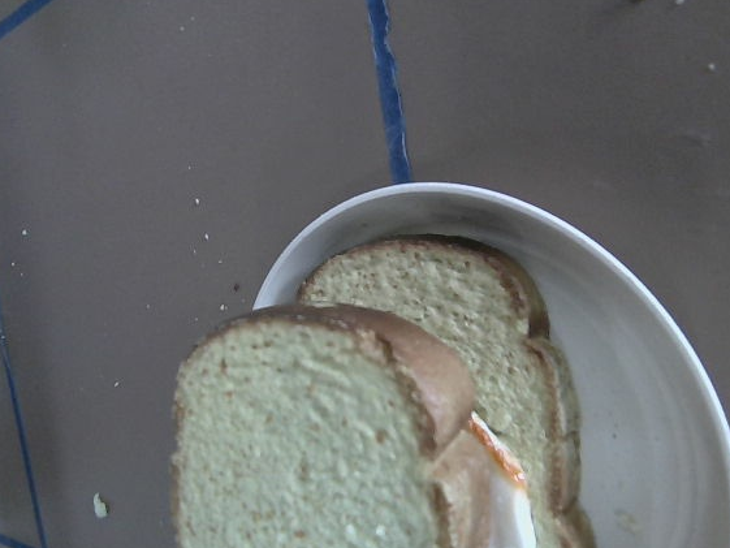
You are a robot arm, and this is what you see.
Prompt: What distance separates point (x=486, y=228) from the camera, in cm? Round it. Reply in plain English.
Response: Along the camera's viewing axis, point (x=486, y=228) is 23 centimeters out.

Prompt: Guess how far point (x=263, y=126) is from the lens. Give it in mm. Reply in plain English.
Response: In this image, the depth of point (x=263, y=126) is roughly 288 millimeters.

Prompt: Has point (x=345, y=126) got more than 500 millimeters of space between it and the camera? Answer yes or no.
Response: No

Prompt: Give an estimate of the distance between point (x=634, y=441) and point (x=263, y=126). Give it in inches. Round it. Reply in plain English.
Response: Straight-line distance, point (x=634, y=441) to point (x=263, y=126): 8 inches.

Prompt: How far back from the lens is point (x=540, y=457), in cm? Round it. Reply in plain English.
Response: Point (x=540, y=457) lies at roughly 20 centimeters from the camera.

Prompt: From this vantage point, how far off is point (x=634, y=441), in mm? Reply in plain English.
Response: Along the camera's viewing axis, point (x=634, y=441) is 203 millimeters out.

